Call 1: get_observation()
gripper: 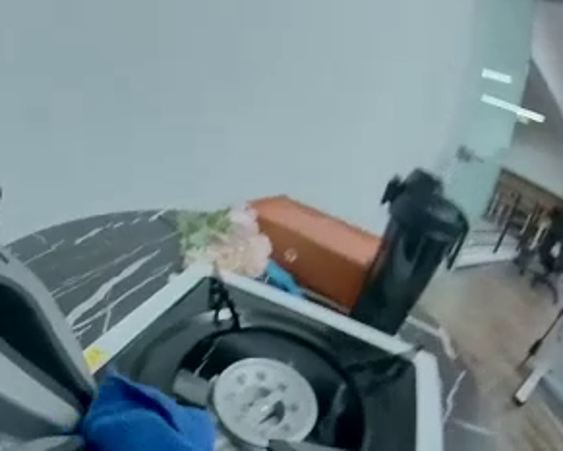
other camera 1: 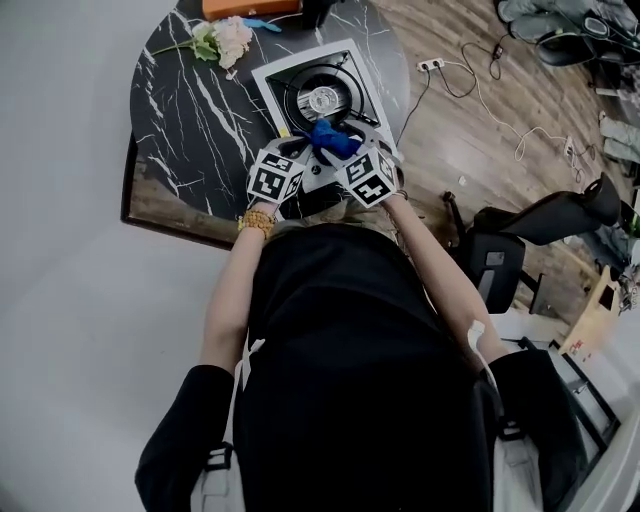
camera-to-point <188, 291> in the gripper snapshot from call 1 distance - 25.4cm
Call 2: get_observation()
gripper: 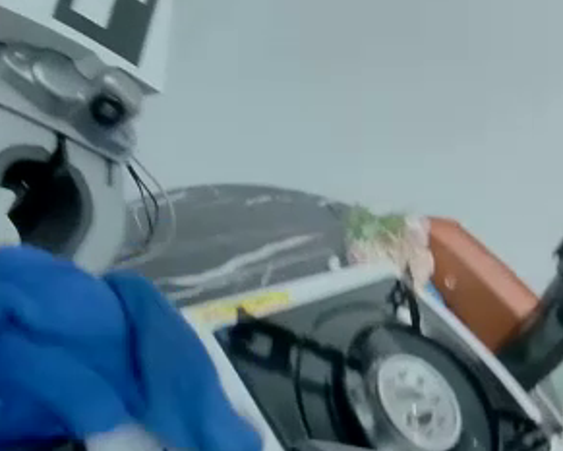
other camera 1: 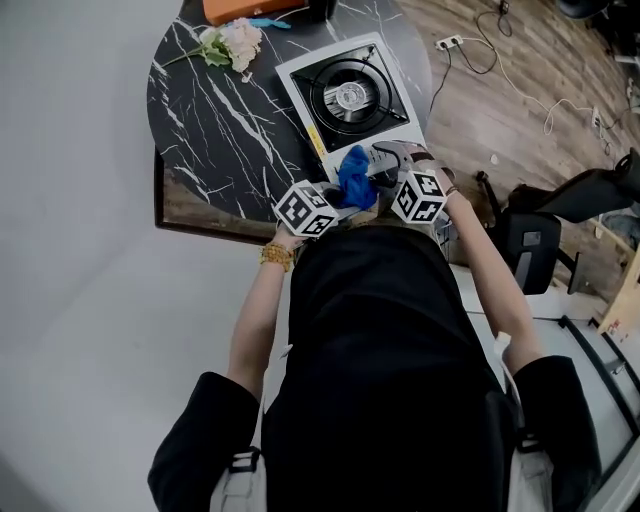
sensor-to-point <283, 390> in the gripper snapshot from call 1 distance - 18.4cm
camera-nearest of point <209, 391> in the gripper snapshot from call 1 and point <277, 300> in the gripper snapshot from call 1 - point <209, 391> in the gripper snapshot from call 1
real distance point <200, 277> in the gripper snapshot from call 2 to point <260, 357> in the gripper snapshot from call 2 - 19.5cm
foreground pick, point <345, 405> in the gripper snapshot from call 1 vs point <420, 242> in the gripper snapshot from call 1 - point <345, 405> in the gripper snapshot from call 1
